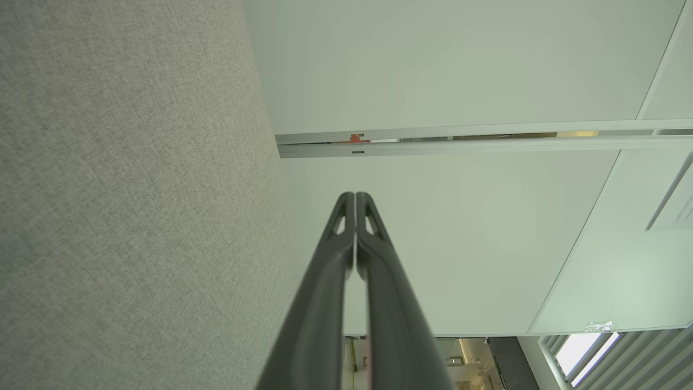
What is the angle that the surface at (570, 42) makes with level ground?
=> About 89°.
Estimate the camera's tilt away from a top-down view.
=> About 83°.
